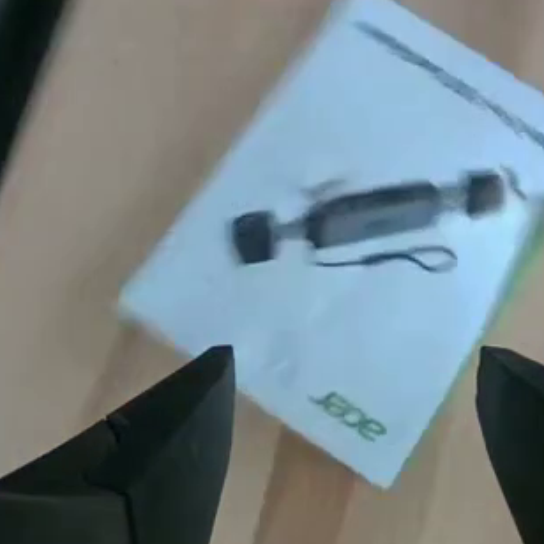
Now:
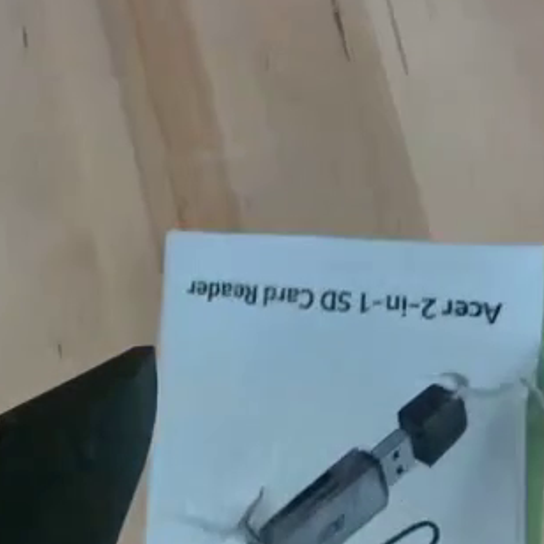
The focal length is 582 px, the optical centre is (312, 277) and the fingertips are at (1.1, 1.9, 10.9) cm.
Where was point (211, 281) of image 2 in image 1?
[375, 28]
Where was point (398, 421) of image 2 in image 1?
[466, 181]
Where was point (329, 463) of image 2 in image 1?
[399, 176]
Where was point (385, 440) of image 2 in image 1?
[449, 188]
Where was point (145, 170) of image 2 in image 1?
out of view
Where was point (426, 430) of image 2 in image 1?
[479, 195]
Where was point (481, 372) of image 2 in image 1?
[529, 182]
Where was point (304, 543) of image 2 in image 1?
[355, 223]
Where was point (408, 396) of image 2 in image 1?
[476, 167]
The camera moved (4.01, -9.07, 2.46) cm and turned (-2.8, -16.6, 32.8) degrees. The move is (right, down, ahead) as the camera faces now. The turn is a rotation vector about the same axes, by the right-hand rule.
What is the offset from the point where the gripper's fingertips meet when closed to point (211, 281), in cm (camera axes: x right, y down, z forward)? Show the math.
Same point in image 1: (375, 28)
Lens distortion: small
Corrected for the turn = (375, 28) rotated by (2.8, 16.6, -32.8) degrees = (381, -58)
Disparity in y = -58 - 281 = -339 px
Pixels from centre = -58 - 277 = -335 px
Depth = (focal length * move down - pixels from centre * move ahead) / disparity = (582 * (-9.07) - (-335) * 2.46) / (-339) = (-5278.74 - (-824.1)) / (-339) = -4454.64 / (-339) = 13.1 cm
Right of the camera = (x - centre x) * depth / focal length = (211 - 312) * 13.1 / 582 = -2.3 cm
Down from the camera = (y - centre y) * depth / focal length = (281 - 277) * 13.1 / 582 = 0.1 cm
From the fingertips = (right, down, depth) - fingertips = (-2.3, 0.1, 13.1) - (1.1, 1.9, 10.9) = (-3.4, -1.8, 2.2) cm
Between the fingers? no
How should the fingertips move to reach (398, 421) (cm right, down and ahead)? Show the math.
Same point in image 1: (466, 181)
Lens distortion: small
Corrected for the turn = (466, 181) rotated by (2.8, 16.6, -32.8) degrees = (560, 13)
Disparity in y = 13 - 421 = -408 px
Pixels from centre = 13 - 277 = -264 px
Depth = (focal length * move down - pixels from centre * move ahead) / disparity = (582 * (-9.07) - (-264) * 2.46) / (-408) = (-5278.74 - (-649.44)) / (-408) = -4629.3 / (-408) = 11.3 cm
Right of the camera = (x - centre x) * depth / focal length = (398 - 312) * 11.3 / 582 = 1.7 cm
Down from the camera = (y - centre y) * depth / focal length = (421 - 277) * 11.3 / 582 = 2.8 cm
From the fingertips = (right, down, depth) - fingertips = (1.7, 2.8, 11.3) - (1.1, 1.9, 10.9) = (0.6, 0.9, 0.4) cm
Between the fingers? maybe
